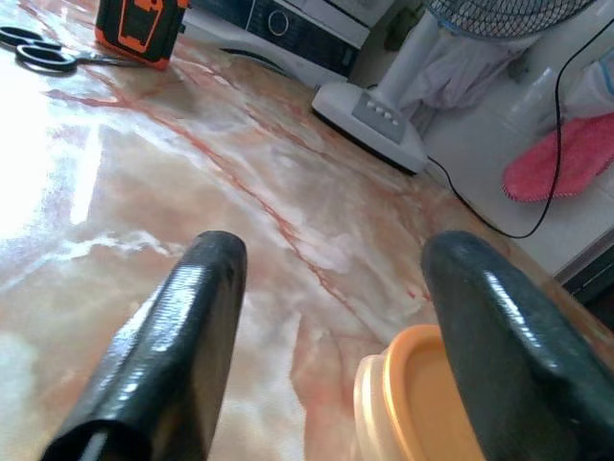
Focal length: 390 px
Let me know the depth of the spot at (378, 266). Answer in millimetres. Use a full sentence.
Measured from the camera, the spot at (378, 266) is 371 millimetres away.

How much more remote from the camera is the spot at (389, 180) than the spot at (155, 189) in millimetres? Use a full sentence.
The distance from the camera to the spot at (389, 180) exceeds that to the spot at (155, 189) by 315 millimetres.

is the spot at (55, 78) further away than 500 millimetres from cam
No.

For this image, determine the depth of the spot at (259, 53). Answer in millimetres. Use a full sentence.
In this image, the depth of the spot at (259, 53) is roughly 848 millimetres.

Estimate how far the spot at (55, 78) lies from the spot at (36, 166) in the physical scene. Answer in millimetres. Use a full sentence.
The estimated distance from the spot at (55, 78) to the spot at (36, 166) is 139 millimetres.

